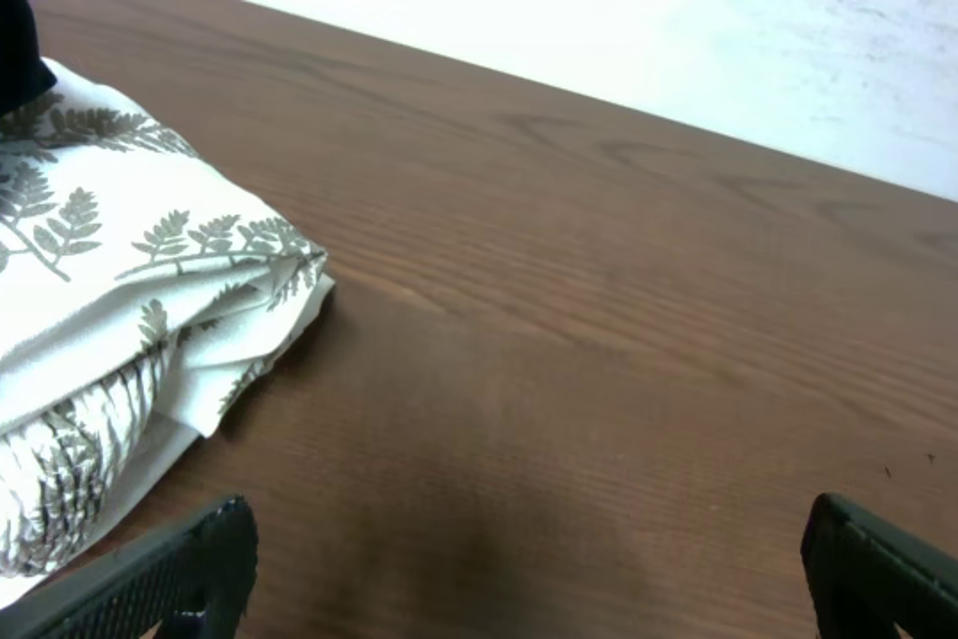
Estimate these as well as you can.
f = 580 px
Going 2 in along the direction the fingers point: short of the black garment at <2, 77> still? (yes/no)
Yes.
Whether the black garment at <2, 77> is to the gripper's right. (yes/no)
No.
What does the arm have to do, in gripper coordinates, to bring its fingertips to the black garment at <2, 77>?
5.6 in to the left / 2.5 in up / 4.0 in forward.
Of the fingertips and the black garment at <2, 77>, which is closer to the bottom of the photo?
The fingertips.
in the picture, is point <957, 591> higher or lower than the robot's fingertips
Lower.
